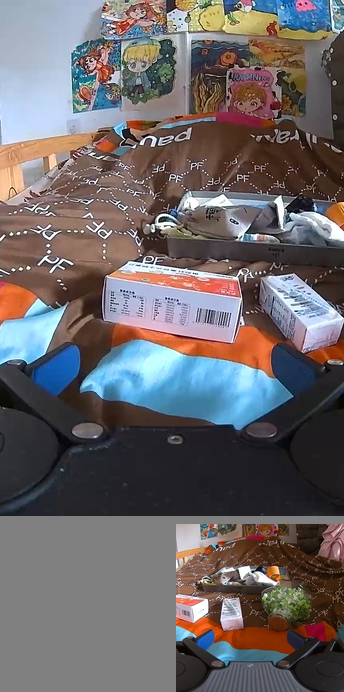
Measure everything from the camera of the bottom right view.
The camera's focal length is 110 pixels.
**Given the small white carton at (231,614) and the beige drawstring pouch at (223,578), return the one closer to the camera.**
Looks like the small white carton.

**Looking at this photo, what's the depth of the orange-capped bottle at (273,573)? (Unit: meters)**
That's 0.39 meters.

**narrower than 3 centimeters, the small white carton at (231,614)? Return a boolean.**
False

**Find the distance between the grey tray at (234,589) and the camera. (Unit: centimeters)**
It's about 41 centimeters away.

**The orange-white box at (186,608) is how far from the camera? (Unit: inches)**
I'd say 10 inches.

